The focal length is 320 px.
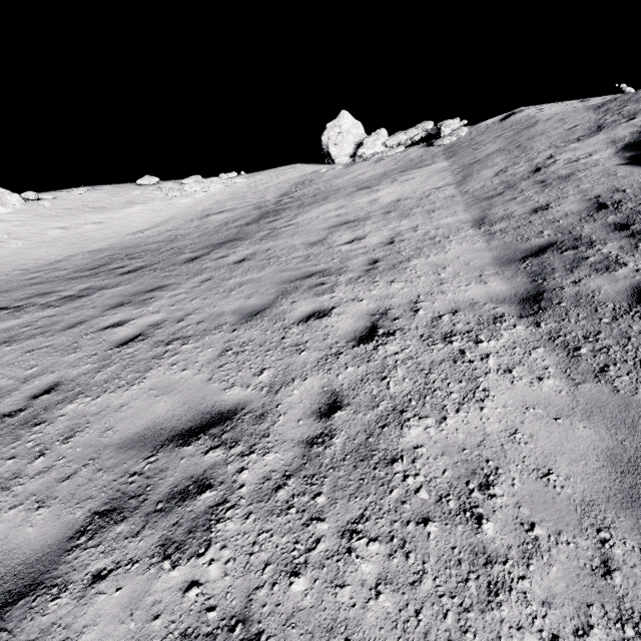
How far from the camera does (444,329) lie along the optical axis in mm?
4066

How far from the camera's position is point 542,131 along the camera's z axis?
40.4 ft

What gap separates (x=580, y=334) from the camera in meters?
3.47

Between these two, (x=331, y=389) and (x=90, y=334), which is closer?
(x=331, y=389)

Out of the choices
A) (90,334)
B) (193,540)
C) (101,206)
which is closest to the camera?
(193,540)

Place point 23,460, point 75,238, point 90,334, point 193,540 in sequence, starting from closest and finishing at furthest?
1. point 193,540
2. point 23,460
3. point 90,334
4. point 75,238

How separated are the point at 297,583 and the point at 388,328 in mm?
2996

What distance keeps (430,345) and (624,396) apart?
5.64ft

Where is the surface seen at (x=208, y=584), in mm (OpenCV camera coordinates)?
(-699, 1652, 2006)

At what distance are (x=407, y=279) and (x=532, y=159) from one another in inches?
338

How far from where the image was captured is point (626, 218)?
5.55 metres

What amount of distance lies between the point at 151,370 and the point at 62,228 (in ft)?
60.3

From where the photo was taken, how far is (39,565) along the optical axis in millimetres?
2285

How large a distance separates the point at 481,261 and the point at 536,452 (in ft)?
13.1

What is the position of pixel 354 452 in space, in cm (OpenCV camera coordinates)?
(28, 112, 272)

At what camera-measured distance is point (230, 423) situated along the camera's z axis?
3271 mm

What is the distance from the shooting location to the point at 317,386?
354cm

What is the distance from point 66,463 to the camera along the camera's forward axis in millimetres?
3164

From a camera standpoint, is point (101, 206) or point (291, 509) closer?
point (291, 509)

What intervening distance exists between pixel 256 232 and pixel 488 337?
31.9 ft

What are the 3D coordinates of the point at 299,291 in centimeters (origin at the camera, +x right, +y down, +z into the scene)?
(-38, -53, 598)

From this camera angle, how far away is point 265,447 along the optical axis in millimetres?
2926
